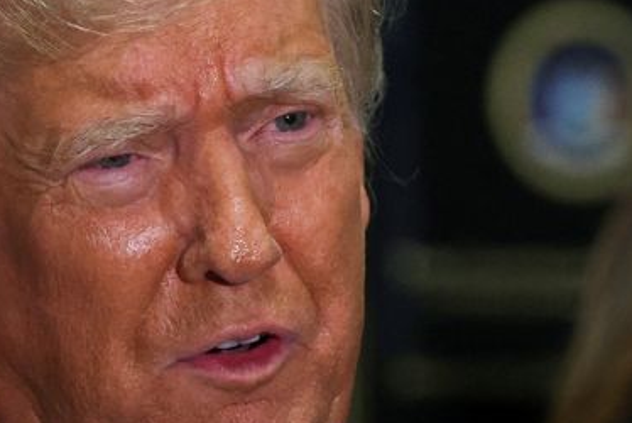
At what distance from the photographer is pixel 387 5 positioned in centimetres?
373

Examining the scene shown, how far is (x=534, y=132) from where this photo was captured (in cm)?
1271

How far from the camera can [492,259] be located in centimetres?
1259

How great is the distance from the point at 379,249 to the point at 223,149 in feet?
30.6

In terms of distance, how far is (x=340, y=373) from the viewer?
3.22 m

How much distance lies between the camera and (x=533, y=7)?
1258 centimetres

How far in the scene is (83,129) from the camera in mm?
3047

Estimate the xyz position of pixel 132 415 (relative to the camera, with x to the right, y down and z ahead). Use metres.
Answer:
(-0.12, 0.13, 3.11)

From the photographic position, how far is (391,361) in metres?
12.5

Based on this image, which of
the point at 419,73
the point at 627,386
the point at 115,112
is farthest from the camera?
the point at 419,73

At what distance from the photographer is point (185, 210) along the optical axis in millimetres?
3091

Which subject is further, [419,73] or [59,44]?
[419,73]

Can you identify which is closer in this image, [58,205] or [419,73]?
[58,205]

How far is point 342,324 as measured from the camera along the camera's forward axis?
3.21 m

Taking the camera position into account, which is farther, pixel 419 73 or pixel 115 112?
pixel 419 73

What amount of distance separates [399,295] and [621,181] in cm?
67

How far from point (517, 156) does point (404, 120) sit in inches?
15.4

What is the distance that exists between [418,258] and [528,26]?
67cm

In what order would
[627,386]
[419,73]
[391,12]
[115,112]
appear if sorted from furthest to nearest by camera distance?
[419,73], [627,386], [391,12], [115,112]

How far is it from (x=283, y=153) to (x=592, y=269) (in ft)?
12.2

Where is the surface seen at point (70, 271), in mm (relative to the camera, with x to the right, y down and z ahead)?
(-157, 38, 3097)

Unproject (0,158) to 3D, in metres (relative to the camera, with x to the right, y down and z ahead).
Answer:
(-0.20, -0.03, 3.14)

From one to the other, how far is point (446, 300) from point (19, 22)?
9463 millimetres
